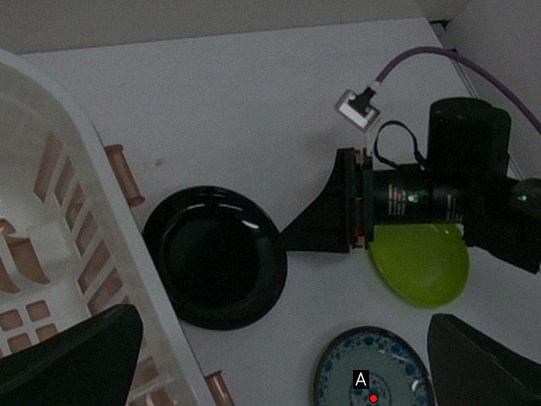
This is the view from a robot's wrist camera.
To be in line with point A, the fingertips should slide 8.0 cm right.
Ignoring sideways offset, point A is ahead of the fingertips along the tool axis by 16.5 cm.
